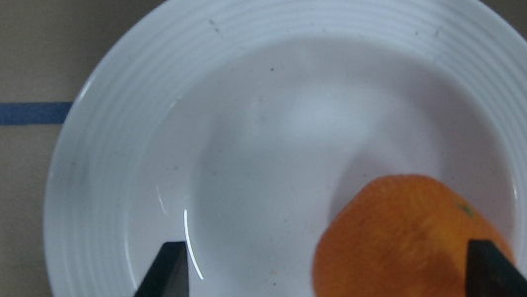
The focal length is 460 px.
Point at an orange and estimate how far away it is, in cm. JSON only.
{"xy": [390, 259], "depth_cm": 16.4}
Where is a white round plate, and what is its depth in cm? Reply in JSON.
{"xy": [295, 79], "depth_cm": 19.6}
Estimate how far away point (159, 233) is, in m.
0.197
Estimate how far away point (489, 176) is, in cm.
20.2
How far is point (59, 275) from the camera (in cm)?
18.2
